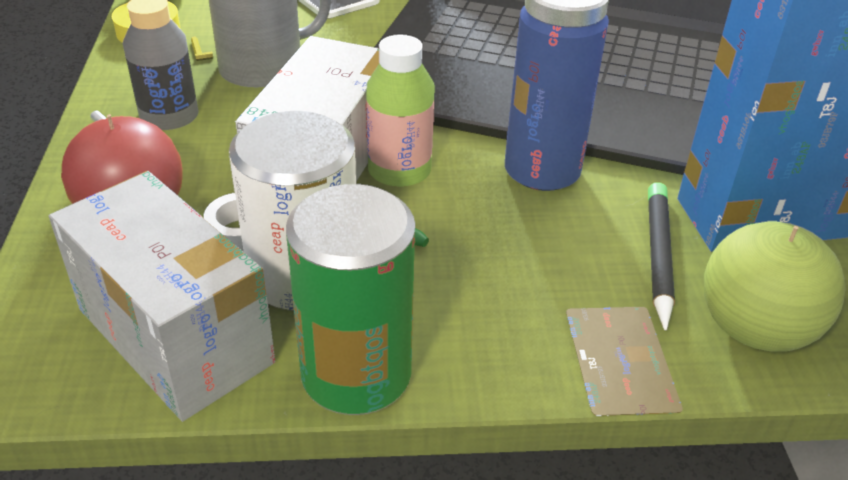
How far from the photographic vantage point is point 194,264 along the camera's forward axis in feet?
1.566

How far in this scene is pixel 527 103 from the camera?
617mm

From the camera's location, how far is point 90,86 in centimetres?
76.1

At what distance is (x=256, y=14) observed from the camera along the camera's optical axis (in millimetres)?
722

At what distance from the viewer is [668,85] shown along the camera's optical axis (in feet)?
2.507

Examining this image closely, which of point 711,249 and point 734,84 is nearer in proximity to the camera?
point 734,84

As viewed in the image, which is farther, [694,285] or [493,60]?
[493,60]

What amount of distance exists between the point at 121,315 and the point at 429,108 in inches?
10.45

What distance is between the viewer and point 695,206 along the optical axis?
2.075 ft

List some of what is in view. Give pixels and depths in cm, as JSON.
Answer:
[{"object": "marker", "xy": [661, 252], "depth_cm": 59.4}]

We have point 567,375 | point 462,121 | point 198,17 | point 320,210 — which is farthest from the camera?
point 198,17

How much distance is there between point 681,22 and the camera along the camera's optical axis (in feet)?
2.777

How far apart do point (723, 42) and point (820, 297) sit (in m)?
0.180

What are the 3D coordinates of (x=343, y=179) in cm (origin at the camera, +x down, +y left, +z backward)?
(-3.5, 4.7, -51.0)

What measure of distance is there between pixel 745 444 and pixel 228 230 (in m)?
1.109

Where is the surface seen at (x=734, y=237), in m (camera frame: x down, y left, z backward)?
(-0.002, -0.190, -0.532)

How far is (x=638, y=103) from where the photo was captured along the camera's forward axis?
0.740 m

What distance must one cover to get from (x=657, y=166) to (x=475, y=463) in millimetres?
813
